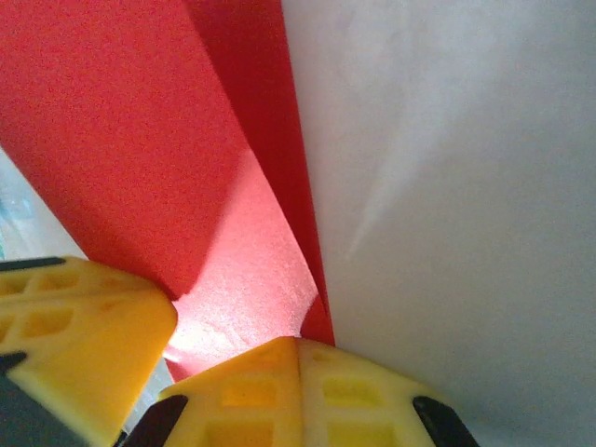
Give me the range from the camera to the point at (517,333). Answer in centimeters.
The point at (517,333) sits about 5.5 centimeters away.
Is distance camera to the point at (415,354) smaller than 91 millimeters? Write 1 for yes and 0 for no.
1
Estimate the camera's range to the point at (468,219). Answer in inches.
Roughly 2.0 inches.
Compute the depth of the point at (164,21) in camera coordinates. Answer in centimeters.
Around 6.5 centimeters.
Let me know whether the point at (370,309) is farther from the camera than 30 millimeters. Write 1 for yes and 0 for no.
1
